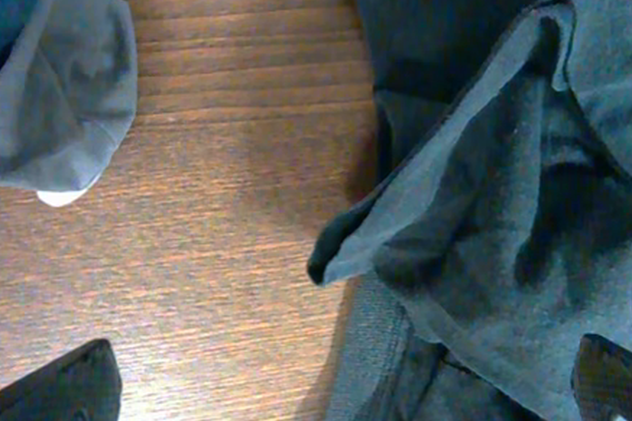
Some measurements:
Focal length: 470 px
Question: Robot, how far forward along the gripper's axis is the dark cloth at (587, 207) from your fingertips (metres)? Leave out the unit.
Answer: 0.073

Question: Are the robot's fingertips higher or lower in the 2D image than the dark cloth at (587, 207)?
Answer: lower

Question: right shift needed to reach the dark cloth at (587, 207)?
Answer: yep

